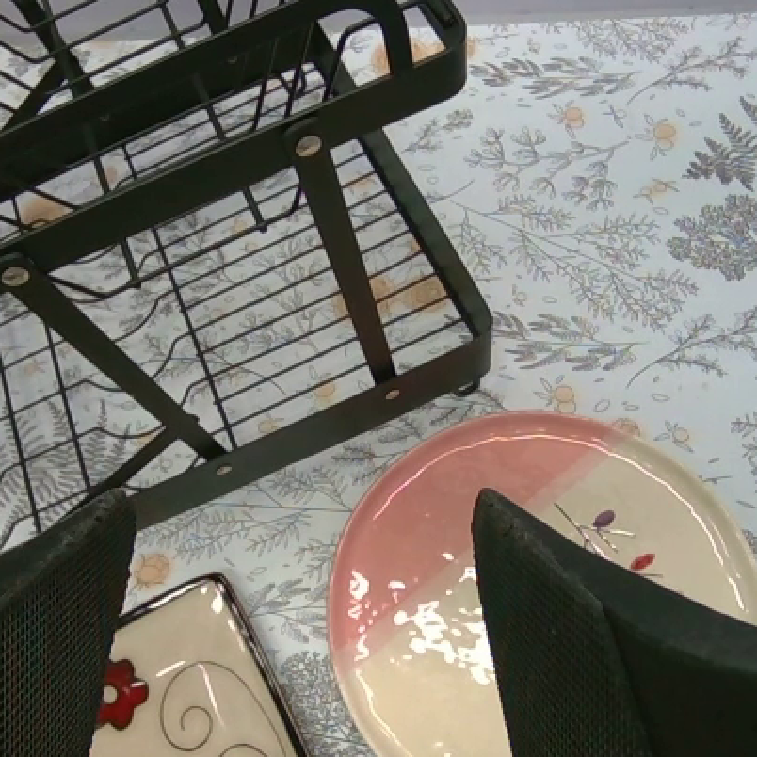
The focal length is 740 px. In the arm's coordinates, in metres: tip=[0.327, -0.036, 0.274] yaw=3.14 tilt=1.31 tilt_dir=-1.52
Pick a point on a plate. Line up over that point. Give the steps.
Plate: pixel (405, 614)
Where the gripper would land: (410, 653)
Error right in the picture ≈ -0.002 m
Error up in the picture ≈ 0.019 m
Picture right, in the arm's axes = (cos(yaw), sin(yaw)) = (cos(3.14), sin(3.14)) = (-1.000, 0.002)
Picture up, in the arm's axes = (-sin(yaw), cos(yaw)) = (-0.002, -1.000)
Move = error right * picture right + error up * picture up = -0.002 * (-1.000, 0.002) + 0.019 * (-0.002, -1.000) = (0.002, -0.019) m
New position = tip + move = (0.327, -0.036) + (0.002, -0.019) = (0.329, -0.055) m
Length of the move = sqrt(0.002^2 + (-0.019)^2) = 0.019 m
Lined up before the move (within 0.02 m)? 0.019 < 0.02, so yes
